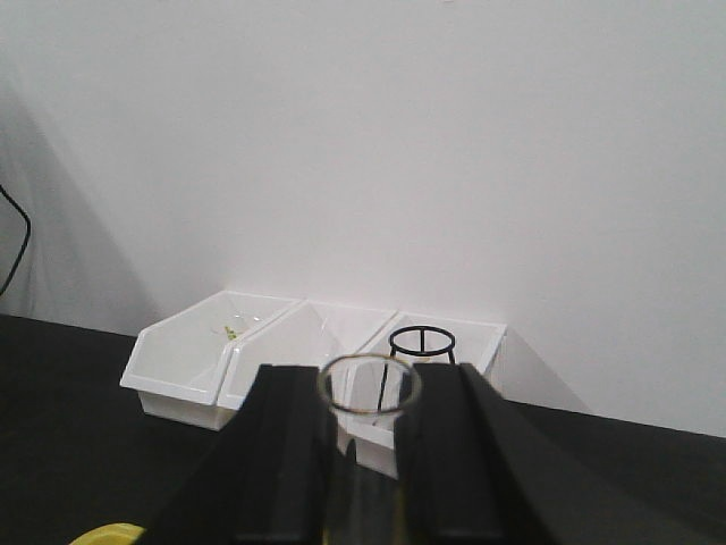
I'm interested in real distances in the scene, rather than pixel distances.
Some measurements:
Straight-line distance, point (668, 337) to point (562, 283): 13.8 centimetres.
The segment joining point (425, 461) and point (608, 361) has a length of 72.2 centimetres.
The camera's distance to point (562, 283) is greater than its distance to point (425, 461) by 64.3 centimetres.
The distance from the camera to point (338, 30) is 76.6 centimetres.
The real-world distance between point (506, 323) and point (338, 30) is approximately 46.2 centimetres.
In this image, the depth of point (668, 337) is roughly 69.3 centimetres.
